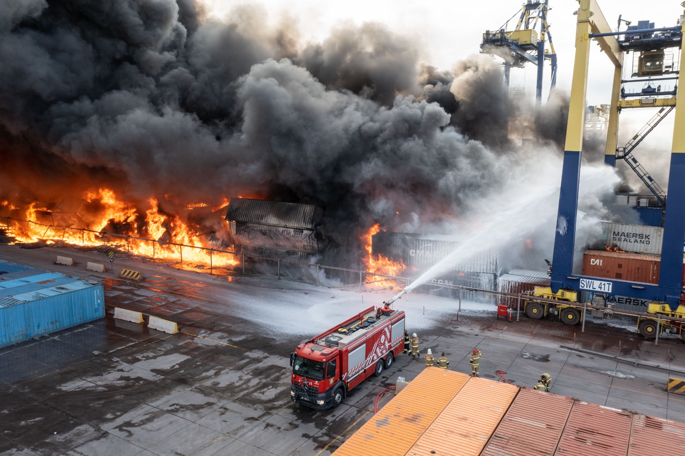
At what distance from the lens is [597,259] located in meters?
26.2

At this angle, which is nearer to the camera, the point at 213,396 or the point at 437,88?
the point at 213,396

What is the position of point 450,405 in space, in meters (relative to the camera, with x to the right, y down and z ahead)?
(2.63, 4.32, 11.81)

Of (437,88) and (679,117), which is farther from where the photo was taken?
(437,88)

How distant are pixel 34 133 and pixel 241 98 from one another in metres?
18.0

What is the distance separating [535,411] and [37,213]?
46.2 metres

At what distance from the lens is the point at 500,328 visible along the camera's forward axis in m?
22.9

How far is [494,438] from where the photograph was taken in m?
10.4

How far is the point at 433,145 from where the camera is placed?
102ft

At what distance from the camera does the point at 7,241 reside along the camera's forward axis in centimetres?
4191

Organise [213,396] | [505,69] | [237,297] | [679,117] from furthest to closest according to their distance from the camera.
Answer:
1. [505,69]
2. [237,297]
3. [679,117]
4. [213,396]

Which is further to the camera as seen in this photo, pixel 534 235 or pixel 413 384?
pixel 534 235

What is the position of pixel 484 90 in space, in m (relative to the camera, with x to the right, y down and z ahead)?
(10.67, -10.28, 36.41)

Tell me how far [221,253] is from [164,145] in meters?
9.17

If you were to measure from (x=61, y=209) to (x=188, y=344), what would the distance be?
29.4 metres

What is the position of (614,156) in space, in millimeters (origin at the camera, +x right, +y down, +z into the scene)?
(20119, -5327, 35906)

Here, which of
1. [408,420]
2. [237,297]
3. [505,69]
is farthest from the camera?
[505,69]

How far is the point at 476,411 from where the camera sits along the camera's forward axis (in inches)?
453

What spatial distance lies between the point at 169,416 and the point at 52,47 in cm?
3204

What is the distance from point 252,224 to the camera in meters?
35.1

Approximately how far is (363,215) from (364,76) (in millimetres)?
12497

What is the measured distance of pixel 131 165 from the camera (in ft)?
124

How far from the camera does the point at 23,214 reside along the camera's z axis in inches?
1801
